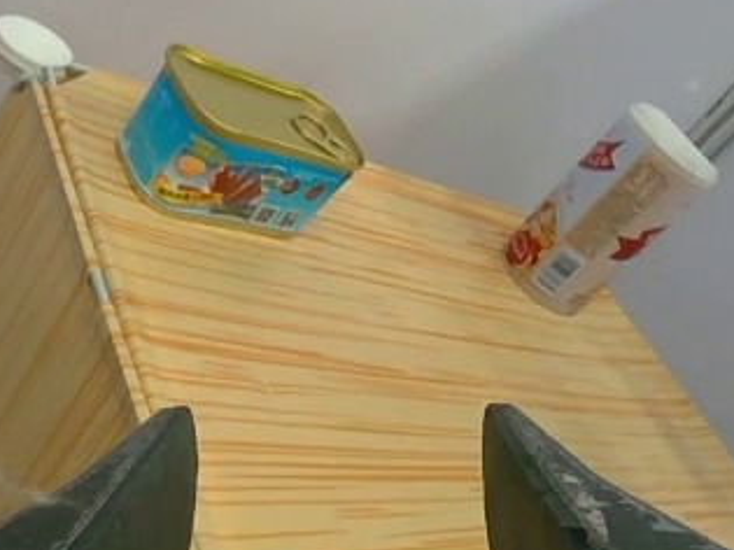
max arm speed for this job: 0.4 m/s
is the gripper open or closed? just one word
open
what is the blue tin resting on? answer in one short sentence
the blue tin is on the wood-grain surface.
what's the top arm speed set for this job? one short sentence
the max arm speed is 0.4 m/s.
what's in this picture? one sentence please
a gripper's two dark fingers reach over a light wood-grain surface holding a blue tin with a pull tab and a pale cylindrical canister with a white lid.
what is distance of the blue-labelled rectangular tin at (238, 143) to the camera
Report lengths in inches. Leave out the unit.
14
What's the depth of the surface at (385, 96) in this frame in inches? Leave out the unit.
28
